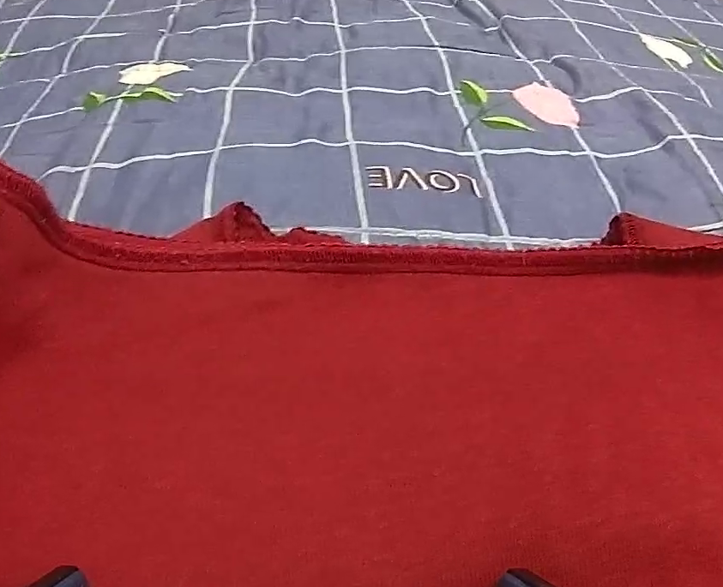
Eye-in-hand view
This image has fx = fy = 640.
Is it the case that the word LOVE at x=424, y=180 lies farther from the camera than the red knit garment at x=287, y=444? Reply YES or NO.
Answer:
YES
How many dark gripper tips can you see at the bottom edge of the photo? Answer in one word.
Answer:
Two
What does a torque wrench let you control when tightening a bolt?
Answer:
It lets you control how much twisting force is applied to the bolt.
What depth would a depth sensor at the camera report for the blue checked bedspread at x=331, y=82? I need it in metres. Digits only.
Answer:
0.389
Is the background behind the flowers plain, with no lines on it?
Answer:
No, it has a grid of pale lines.
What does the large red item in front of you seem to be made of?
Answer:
Soft knit fabric
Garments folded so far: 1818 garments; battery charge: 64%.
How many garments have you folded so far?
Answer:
1818 garments
